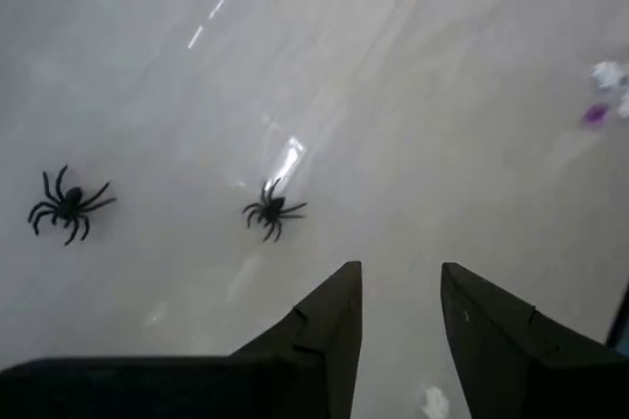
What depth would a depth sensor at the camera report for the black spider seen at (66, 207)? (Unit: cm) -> 16.9
